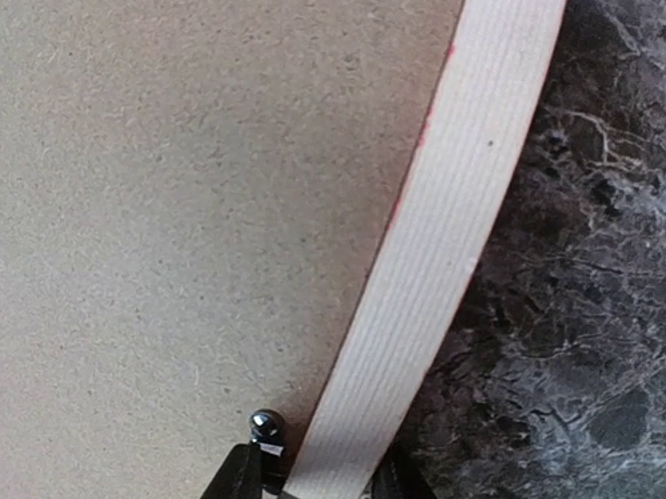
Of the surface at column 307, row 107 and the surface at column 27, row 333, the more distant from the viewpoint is the surface at column 27, row 333.
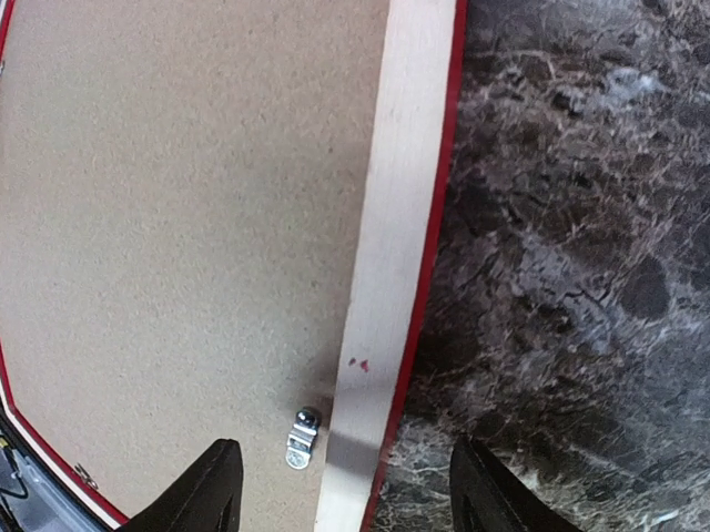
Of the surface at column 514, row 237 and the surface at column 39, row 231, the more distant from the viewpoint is the surface at column 39, row 231.
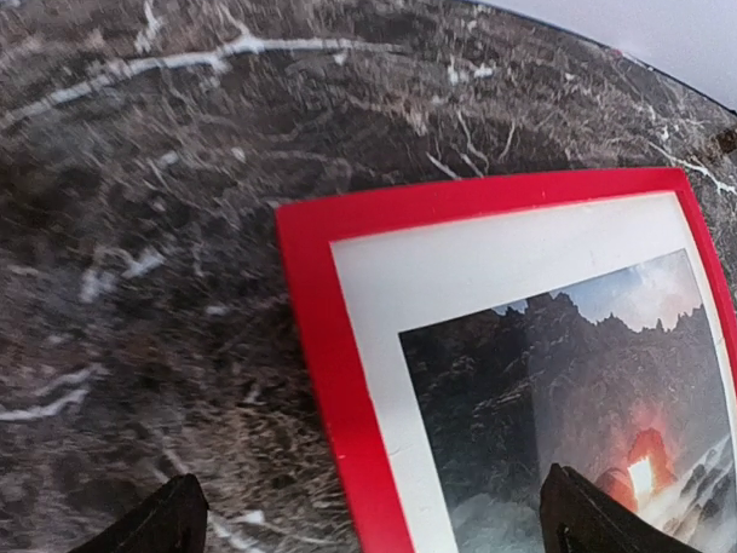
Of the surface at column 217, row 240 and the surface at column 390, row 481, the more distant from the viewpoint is the surface at column 217, row 240.
